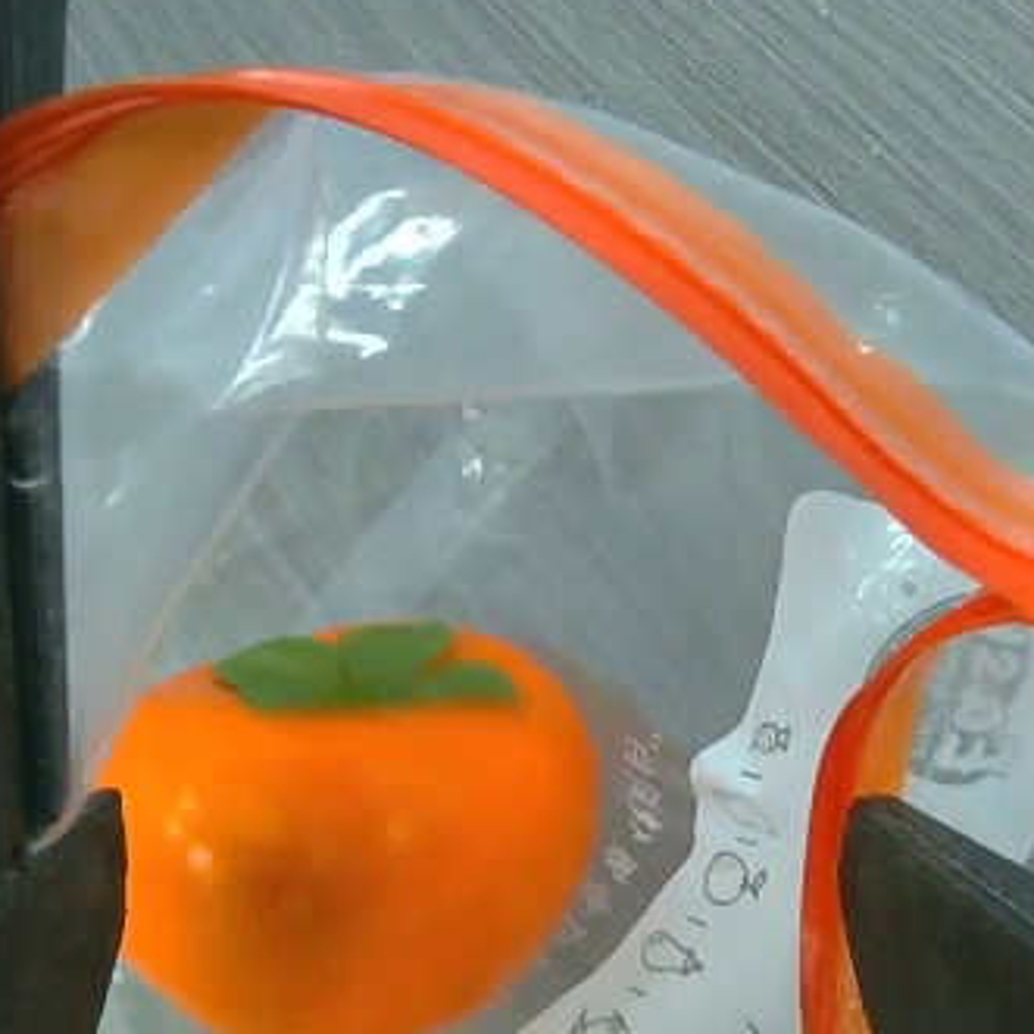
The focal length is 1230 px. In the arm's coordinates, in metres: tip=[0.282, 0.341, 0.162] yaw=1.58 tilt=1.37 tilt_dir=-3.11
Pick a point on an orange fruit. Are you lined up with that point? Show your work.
Orange fruit: at (363, 813)
Where the gripper would land, going straight down: (504, 902)
Offset right in the image ≈ -0.018 m
Offset up in the image ≈ 0.009 m
Image right, in the arm's axes = (cos(yaw), sin(yaw)) = (cos(1.58), sin(1.58)) = (-0.009, 1.000)
Image up, in the arm's axes = (-sin(yaw), cos(yaw)) = (-1.000, -0.009)
Move = offset right · image right + offset up · image up = -0.018 · (-0.009, 1.000) + 0.009 · (-1.000, -0.009) = (-0.009, -0.018) m
Target = tip + move = (0.282, 0.341) + (-0.009, -0.018) = (0.273, 0.323) m
Distance to move = √((-0.009)² + (-0.018)²) = 0.02012 m
Lined up (within 0.02 m)? 0.02012 ≥ 0.02, so no
